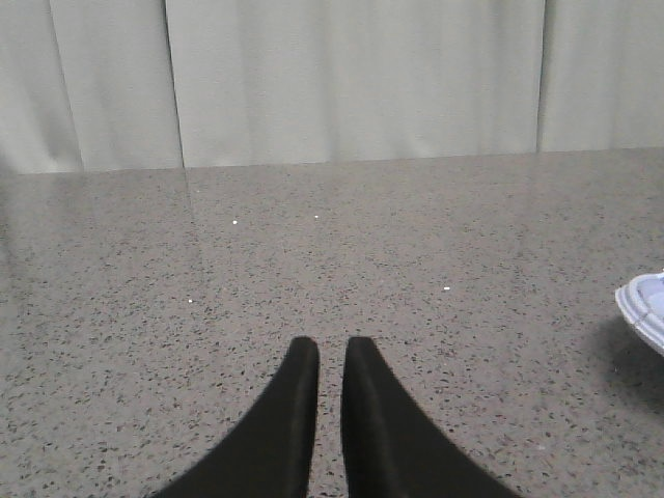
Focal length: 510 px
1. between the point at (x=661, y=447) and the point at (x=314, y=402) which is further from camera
The point at (x=661, y=447) is farther.
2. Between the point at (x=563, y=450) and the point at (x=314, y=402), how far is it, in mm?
Looks like 166 mm.
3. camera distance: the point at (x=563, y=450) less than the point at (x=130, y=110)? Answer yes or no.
Yes
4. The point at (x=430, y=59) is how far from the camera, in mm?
602 mm or so.
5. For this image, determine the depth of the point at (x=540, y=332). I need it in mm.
Roughly 282 mm.
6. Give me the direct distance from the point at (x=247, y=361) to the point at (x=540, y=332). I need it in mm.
Around 159 mm.
